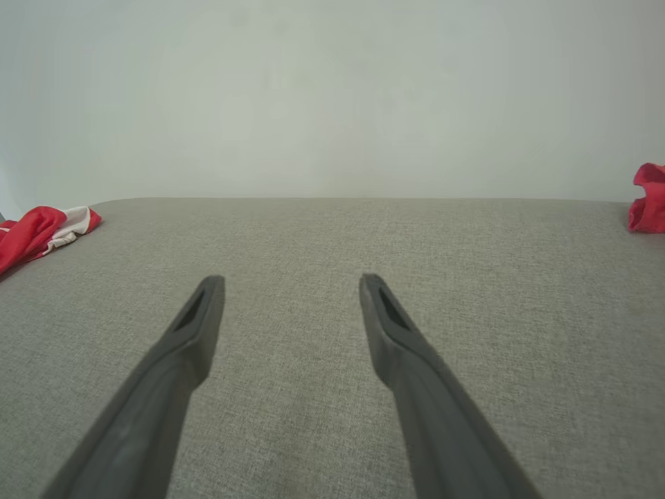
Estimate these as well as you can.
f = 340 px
1. What distance separates pixel (547, 420) from the camera?
Options: 153 mm | 103 mm
153 mm
2. pixel (445, 272) vs pixel (492, 91), which is further away
Options: pixel (445, 272) | pixel (492, 91)
pixel (492, 91)
3. Is pixel (0, 280) further away from the camera than pixel (95, 295)?
Options: No | Yes
Yes
